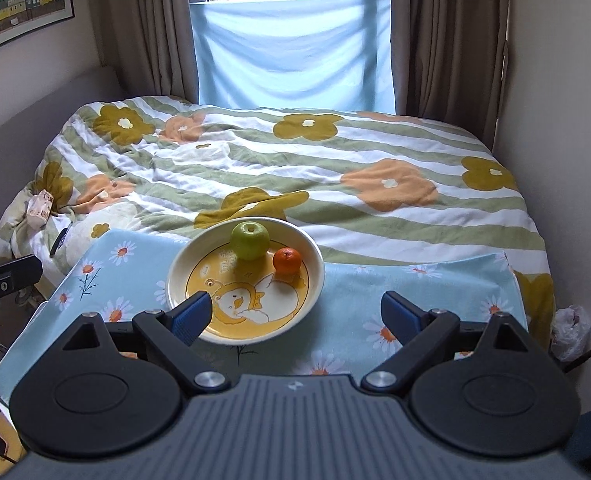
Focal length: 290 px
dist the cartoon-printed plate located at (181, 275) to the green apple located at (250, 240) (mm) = 106
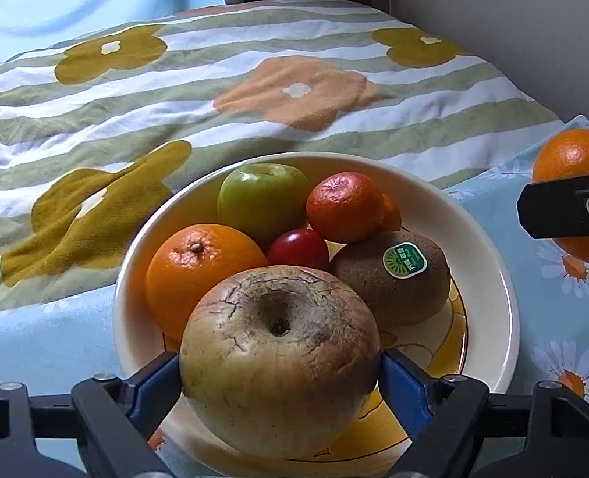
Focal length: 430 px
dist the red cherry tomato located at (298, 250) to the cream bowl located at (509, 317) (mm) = 110
